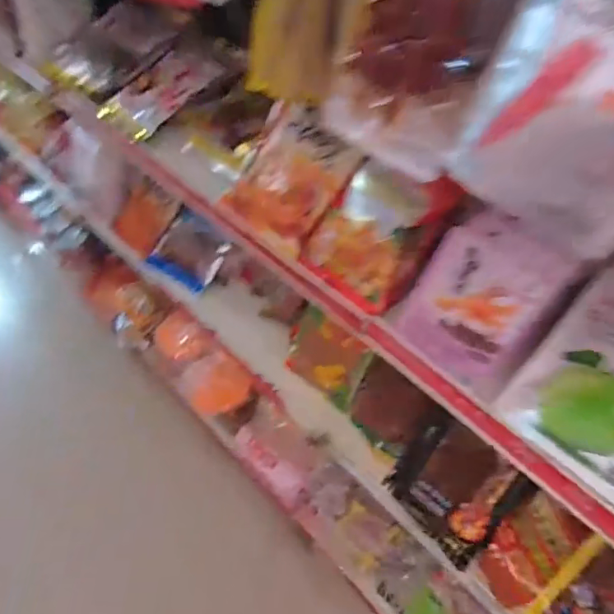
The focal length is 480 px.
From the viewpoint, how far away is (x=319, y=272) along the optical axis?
27.77 inches

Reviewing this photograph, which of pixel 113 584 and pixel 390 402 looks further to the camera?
pixel 113 584

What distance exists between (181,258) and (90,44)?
0.496 metres

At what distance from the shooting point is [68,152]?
1.216m

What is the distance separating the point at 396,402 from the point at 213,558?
1226 mm

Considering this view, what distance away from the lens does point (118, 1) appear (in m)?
0.959

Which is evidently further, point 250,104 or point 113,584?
point 113,584

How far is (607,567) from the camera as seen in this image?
2.345ft

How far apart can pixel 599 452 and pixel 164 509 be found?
65.87 inches

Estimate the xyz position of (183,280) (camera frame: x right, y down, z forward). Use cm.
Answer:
(-30.1, -6.6, 116.4)

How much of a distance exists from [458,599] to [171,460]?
1.218 metres

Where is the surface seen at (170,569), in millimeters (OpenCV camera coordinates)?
(-495, 952, 1727)

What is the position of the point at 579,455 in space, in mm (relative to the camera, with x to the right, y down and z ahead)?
(299, 163, 522)

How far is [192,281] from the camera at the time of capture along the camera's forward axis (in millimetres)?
1155

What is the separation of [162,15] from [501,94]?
0.980 meters

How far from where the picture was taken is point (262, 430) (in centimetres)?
109.9

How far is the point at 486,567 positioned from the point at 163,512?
136.7cm

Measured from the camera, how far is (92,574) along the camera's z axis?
5.675ft

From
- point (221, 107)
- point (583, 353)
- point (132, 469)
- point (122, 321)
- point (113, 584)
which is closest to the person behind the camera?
point (583, 353)

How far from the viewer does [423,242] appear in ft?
2.091

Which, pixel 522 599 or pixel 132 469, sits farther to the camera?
pixel 132 469

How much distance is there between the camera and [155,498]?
1821 mm

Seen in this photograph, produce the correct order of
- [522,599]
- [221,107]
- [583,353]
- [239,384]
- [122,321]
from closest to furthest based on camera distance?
[583,353], [522,599], [221,107], [239,384], [122,321]
